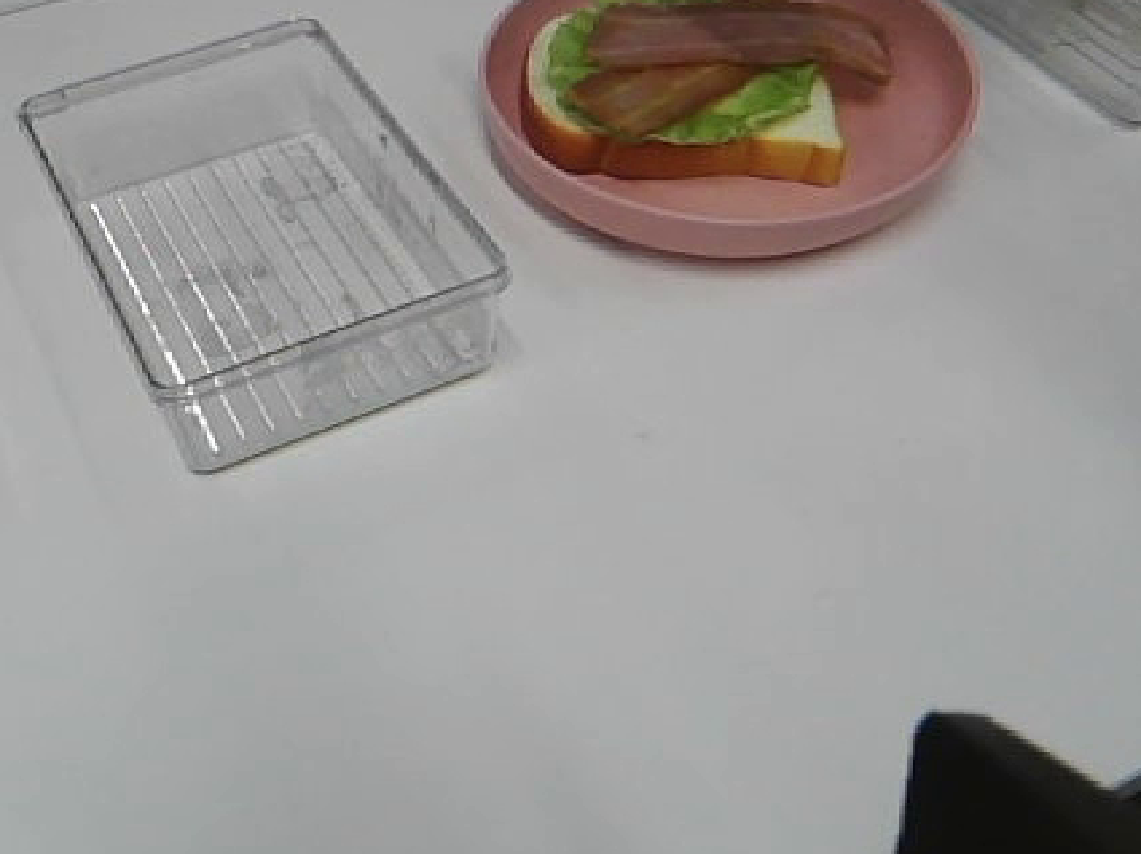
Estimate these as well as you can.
Is the 200 mm opening of the gripper too small for the box near (299, 280)? Write 1 for yes and 0 for no.
=> 0
Across the image, toward the sandwich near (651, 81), which way does the box near (299, 280) need to go? Left or right?
=> right
In the displayed image, does the lettuce lie down or up relative to the box near (299, 280)?
=> up
In this photo, which way must the bacon strip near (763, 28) travel vertically to reach the box near (299, 280): up or down?
=> down
Toward which side of the frame must the box near (299, 280) be moved to get to the bacon strip? Say left or right.
=> right
To reach the sandwich, which way would the plate near (906, 127) need to slide across the image, right or left?
=> left
